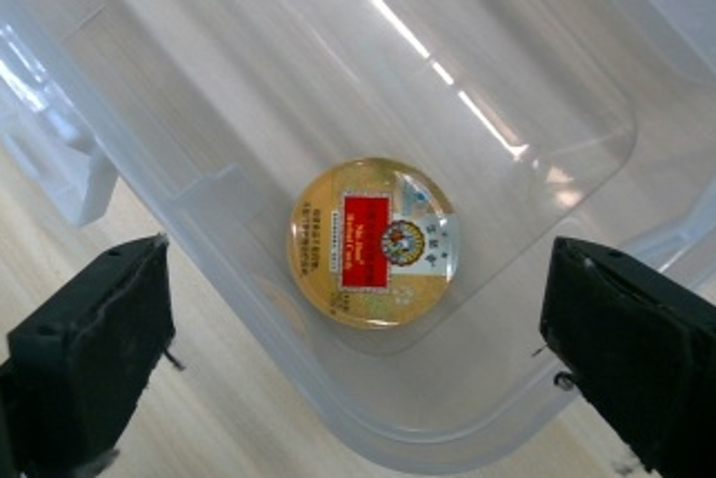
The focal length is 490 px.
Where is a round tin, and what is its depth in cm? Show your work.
Pixel: (374, 241)
Edges: (364, 325), (382, 159)
Size in the image = √((382 − 364)² + (325 − 159)²) = 167 px
True size ≈ 6.8 cm
Distance = focal length × true size / size in the image = 490 × 6.8 / 167 = 20.0 cm
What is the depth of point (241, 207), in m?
0.22
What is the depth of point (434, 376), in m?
0.22
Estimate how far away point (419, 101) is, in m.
0.22
